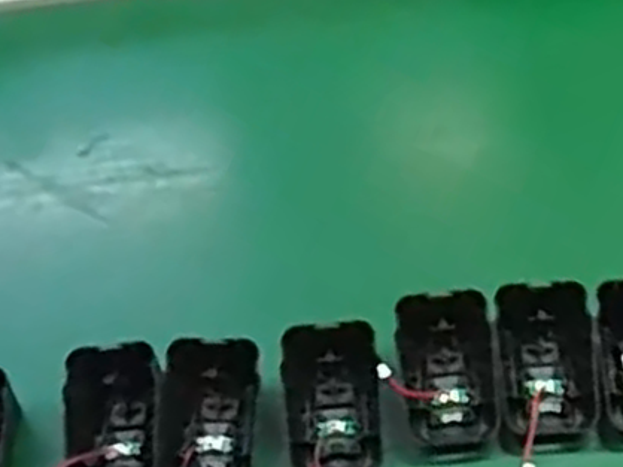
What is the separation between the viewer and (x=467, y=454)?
19.07 inches

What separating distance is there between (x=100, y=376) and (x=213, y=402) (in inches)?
2.12

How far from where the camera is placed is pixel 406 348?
501 mm

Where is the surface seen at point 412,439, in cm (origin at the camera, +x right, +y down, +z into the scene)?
(4.6, 9.5, 48.7)

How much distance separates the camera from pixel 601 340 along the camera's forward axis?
486mm

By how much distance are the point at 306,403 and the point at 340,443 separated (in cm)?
2.7

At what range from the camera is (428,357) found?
0.51 metres

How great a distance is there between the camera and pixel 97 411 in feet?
1.65

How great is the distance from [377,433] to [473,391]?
5.6 centimetres

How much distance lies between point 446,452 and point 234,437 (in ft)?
0.32

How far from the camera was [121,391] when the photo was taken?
50.4cm

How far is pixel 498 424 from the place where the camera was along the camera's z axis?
1.576 feet

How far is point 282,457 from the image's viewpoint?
48.5 centimetres

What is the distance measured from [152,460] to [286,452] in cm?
6.1

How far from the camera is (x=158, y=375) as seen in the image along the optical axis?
0.49 metres

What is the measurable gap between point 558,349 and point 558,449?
48mm

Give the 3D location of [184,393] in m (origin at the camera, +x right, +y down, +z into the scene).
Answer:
(-0.058, 0.073, 0.488)

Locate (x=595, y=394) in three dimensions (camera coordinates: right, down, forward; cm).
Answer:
(13.1, 7.4, 48.5)
